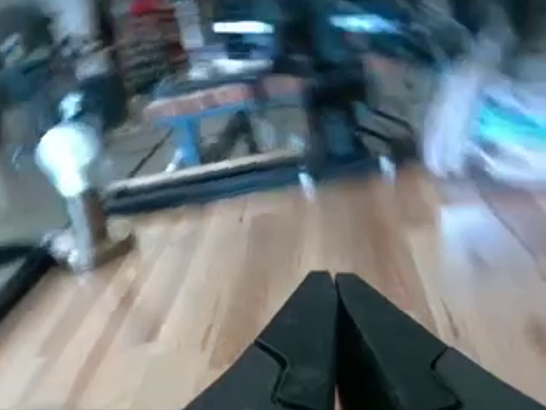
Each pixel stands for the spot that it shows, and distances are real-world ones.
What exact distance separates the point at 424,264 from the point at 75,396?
27.4 centimetres

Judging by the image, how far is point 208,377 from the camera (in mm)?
375

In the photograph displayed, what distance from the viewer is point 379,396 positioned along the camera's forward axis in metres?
0.072

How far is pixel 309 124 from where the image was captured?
0.736 meters

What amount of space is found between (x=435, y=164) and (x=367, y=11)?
0.584 feet

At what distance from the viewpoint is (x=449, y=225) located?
49.1 cm

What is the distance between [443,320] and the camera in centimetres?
37.4

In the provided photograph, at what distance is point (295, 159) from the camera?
750 mm

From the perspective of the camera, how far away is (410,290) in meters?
0.414

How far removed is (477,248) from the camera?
44.6 centimetres

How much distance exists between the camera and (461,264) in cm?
43.0

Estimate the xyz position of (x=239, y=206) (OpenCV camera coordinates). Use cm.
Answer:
(-3.8, 0.2, 65.5)

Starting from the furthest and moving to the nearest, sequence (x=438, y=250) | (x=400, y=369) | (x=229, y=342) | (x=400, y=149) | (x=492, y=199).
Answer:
(x=400, y=149) > (x=492, y=199) > (x=438, y=250) > (x=229, y=342) > (x=400, y=369)

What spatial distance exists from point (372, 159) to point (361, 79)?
0.111 metres

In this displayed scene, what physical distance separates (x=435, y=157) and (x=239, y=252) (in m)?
0.240

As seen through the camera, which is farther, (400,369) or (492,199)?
(492,199)

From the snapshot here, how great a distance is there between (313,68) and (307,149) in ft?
0.349

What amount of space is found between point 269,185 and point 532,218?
0.321 meters

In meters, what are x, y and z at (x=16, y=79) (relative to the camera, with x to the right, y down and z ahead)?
(-1.531, -0.751, 3.414)

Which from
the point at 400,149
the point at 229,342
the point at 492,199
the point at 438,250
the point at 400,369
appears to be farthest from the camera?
the point at 400,149

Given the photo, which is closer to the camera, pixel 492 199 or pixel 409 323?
pixel 409 323

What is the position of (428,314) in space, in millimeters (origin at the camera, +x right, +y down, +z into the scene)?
(106, 75, 381)

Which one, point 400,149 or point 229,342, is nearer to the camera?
point 229,342
